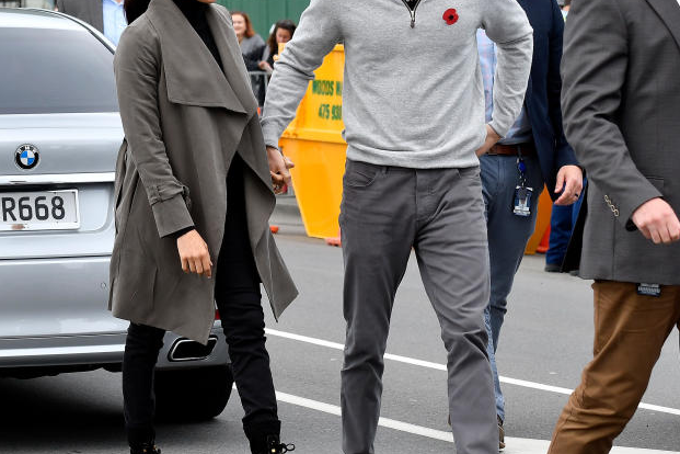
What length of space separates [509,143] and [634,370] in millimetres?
2190

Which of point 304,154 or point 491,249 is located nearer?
point 491,249

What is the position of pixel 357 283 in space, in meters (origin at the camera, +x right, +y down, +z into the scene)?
(0.06, 0.18, 5.94)

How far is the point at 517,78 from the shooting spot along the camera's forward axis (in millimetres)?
6282

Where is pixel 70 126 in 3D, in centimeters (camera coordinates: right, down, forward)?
(-100, -37, 688)

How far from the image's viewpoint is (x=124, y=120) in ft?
18.7

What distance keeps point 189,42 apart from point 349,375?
46.8 inches

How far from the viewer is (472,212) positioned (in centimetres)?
595

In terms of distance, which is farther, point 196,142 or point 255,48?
point 255,48

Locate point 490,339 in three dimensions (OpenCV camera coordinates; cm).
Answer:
(52, 39, 644)

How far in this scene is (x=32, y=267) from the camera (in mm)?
6612

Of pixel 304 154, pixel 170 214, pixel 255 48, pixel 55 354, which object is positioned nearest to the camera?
pixel 170 214

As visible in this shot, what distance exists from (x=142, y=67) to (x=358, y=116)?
2.34 ft

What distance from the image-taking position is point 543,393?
8452 mm

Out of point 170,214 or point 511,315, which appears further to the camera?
point 511,315

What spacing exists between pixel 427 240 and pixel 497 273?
118 cm

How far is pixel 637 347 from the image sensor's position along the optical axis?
16.3 feet

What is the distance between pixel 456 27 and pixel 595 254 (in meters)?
1.15

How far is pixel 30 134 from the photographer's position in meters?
6.73

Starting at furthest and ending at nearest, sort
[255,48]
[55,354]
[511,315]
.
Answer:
[255,48] > [511,315] > [55,354]

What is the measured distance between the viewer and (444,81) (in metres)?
5.86

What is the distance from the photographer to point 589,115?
16.0 feet

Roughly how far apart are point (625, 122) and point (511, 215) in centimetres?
211
